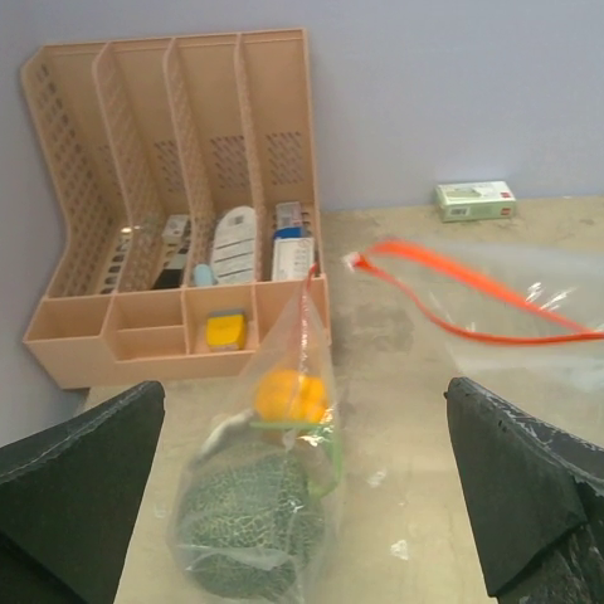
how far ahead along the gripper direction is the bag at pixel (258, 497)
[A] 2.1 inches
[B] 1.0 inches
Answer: [A] 2.1 inches
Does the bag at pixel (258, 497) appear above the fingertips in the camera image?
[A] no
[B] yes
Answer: [A] no
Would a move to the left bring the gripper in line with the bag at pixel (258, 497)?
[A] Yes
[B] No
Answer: [A] Yes
